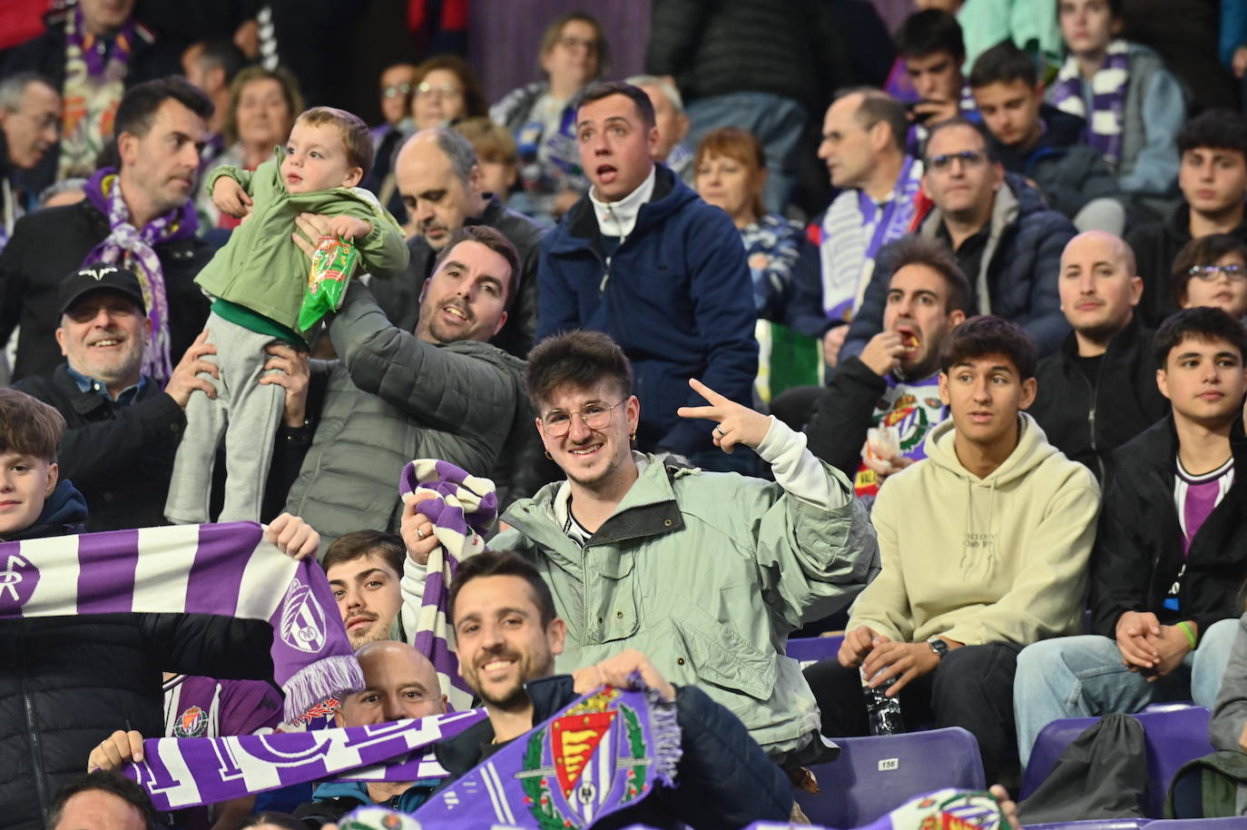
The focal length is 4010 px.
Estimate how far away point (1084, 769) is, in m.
10.383
